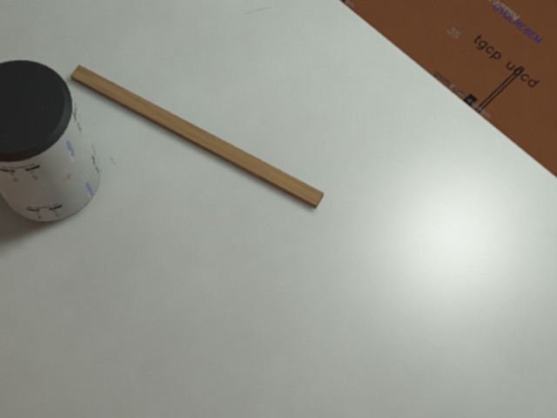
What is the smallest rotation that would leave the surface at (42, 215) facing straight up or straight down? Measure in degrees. approximately 90 degrees
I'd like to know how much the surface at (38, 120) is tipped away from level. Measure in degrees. approximately 0 degrees
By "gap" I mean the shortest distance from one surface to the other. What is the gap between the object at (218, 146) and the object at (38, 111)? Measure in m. approximately 0.040 metres
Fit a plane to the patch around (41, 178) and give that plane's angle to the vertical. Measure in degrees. approximately 0 degrees
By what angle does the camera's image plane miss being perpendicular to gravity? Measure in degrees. approximately 22 degrees
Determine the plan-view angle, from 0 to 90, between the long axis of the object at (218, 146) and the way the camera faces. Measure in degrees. approximately 61 degrees
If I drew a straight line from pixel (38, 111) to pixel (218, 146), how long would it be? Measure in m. approximately 0.152 metres
